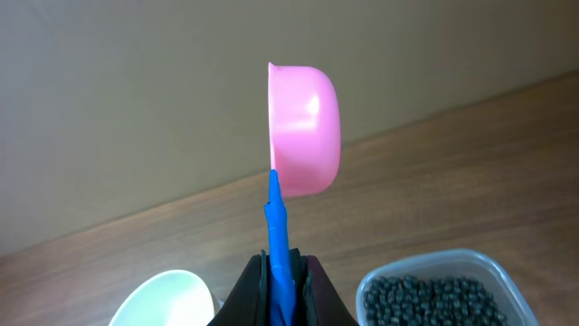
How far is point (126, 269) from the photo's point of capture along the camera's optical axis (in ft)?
1.94

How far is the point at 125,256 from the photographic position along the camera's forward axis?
616 mm

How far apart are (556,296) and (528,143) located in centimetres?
24.0

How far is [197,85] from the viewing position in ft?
1.60

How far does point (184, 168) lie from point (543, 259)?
0.60m

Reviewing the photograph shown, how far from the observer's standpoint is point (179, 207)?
656mm

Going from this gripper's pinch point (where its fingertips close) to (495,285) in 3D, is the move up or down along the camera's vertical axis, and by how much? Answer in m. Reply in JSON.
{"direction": "down", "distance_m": 0.098}

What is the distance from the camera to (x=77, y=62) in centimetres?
44.6

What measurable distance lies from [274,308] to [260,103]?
474 millimetres

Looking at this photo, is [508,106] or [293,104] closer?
[293,104]

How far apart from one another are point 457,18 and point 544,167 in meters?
0.26

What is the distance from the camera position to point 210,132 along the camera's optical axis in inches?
21.99

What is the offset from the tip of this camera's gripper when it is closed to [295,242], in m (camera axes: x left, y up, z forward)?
(-0.015, -0.100, 0.401)

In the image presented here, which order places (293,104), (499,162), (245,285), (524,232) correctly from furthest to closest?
(499,162) → (524,232) → (293,104) → (245,285)

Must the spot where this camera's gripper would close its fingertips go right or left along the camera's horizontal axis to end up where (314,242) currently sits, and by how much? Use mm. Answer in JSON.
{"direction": "right", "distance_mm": 46}

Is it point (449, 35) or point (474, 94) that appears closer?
point (449, 35)

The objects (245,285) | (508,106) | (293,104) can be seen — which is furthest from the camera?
(508,106)

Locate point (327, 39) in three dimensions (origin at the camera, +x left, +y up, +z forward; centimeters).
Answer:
(-6.4, 19.1, 45.3)

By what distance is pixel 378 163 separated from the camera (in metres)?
0.54

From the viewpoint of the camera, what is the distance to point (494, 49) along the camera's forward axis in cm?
48.7

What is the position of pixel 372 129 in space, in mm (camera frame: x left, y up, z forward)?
(-171, 67, 585)

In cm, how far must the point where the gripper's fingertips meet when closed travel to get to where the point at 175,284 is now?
38.6

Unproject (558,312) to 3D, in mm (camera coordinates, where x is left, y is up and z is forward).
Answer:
(-299, -165, 320)

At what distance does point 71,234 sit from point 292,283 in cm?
87.3

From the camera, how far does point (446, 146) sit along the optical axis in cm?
51.4

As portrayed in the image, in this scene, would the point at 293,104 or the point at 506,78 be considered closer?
the point at 293,104

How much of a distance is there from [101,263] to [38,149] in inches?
10.41
